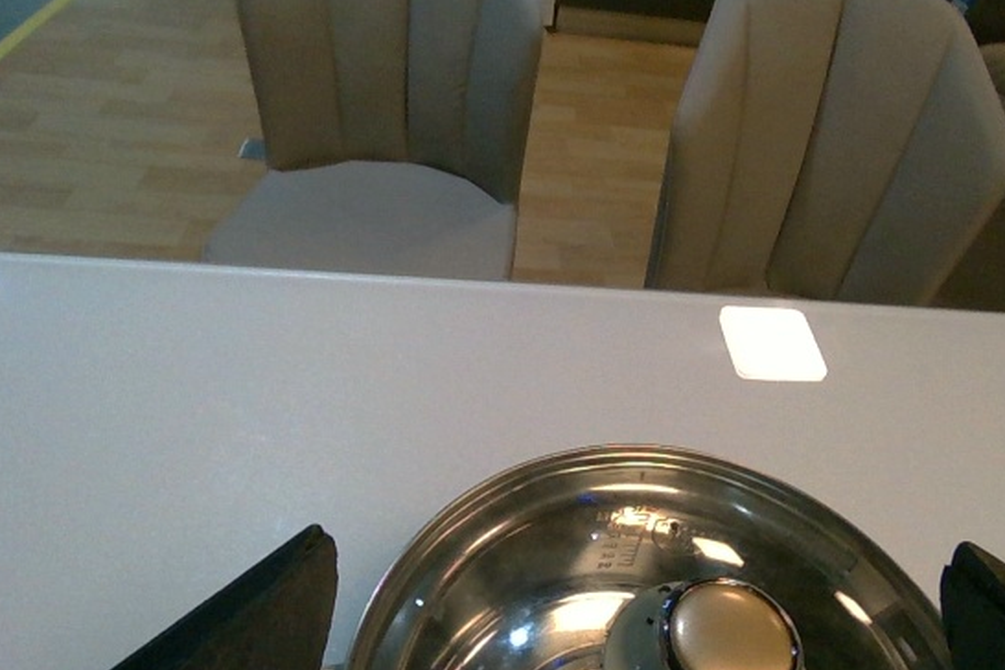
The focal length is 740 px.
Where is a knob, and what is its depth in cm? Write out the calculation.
Pixel: (727, 645)
Edge pixels: (661, 656), (801, 656)
Apparent span = 801 - 661 = 140 px
Physical span ~ 4.3 cm
Distance = focal length * physical span / apparent span = 740 * 4.3 / 140 = 22.7 cm
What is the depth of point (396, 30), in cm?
123.7
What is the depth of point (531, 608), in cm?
32.9
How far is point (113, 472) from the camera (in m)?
0.475
